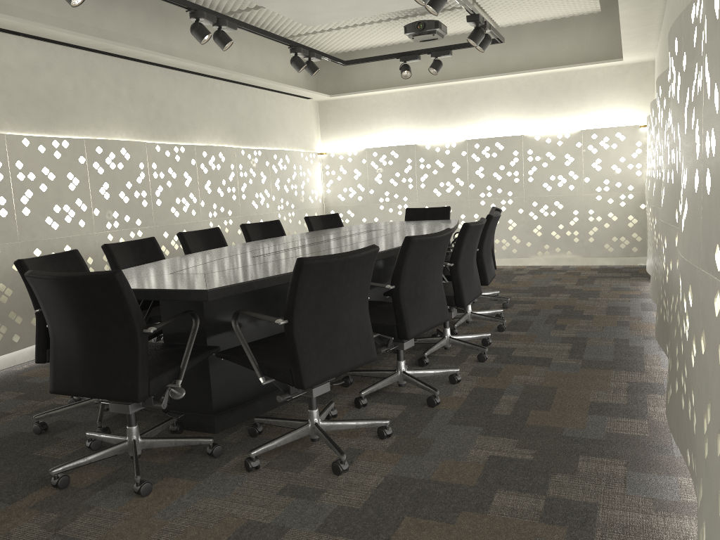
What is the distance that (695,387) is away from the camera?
1402 millimetres

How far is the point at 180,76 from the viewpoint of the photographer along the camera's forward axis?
527cm

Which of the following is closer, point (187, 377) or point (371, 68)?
point (187, 377)

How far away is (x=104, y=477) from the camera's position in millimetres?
2222

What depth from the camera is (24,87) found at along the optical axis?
12.9 feet

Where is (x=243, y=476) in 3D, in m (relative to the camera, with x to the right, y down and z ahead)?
(-0.40, 0.72, 2.16)

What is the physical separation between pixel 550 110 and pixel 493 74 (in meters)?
0.71

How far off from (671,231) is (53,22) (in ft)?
12.9

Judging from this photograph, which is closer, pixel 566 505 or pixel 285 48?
pixel 566 505

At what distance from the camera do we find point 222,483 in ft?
6.95

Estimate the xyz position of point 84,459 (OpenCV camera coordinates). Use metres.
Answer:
(-0.97, 0.66, 2.19)

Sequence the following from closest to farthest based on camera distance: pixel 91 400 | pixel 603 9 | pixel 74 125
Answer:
1. pixel 91 400
2. pixel 74 125
3. pixel 603 9

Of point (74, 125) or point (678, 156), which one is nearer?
point (678, 156)

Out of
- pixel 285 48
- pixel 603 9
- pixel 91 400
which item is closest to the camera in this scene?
pixel 91 400

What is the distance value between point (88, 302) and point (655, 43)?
5.11 metres

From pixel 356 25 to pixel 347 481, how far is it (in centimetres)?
495

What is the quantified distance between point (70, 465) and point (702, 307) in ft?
6.59

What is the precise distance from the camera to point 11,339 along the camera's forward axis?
12.3 feet

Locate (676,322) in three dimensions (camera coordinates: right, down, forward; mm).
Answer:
(1058, 175, 2087)

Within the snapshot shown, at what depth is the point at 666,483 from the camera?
194cm

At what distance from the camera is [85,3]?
4.36 m

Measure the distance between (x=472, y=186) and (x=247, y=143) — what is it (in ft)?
8.29

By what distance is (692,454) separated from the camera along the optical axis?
1693 mm
